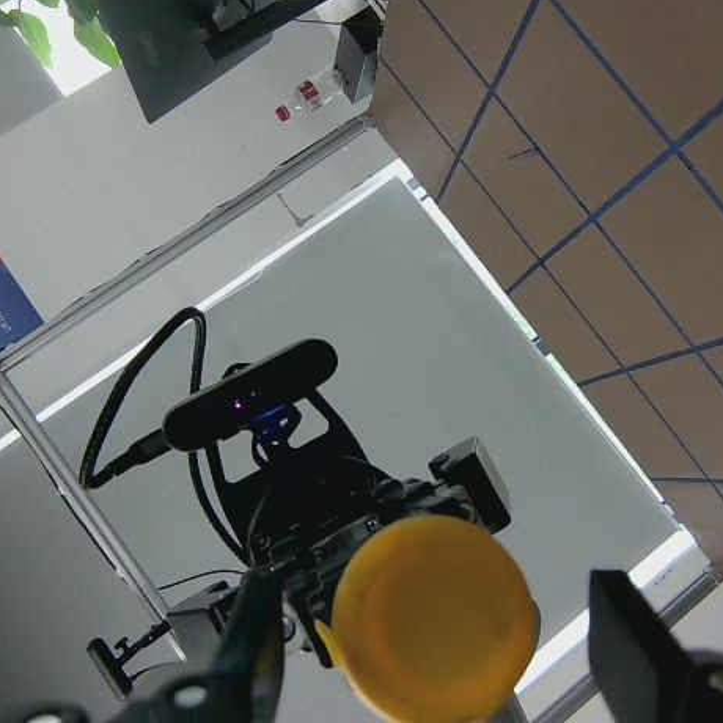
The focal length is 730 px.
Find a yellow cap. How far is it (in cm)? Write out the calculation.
Pixel: (436, 627)
Opposite edges: (362, 696), (506, 551)
Size in pixels = sqrt((506 - 362)^2 + (696 - 551)^2) = 204 px
True size ≈ 4.2 cm
Depth = focal length * true size / size in pixels = 730 * 4.2 / 204 = 15.0 cm
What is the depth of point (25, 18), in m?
2.62
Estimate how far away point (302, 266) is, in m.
2.65
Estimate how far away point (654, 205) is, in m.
0.92
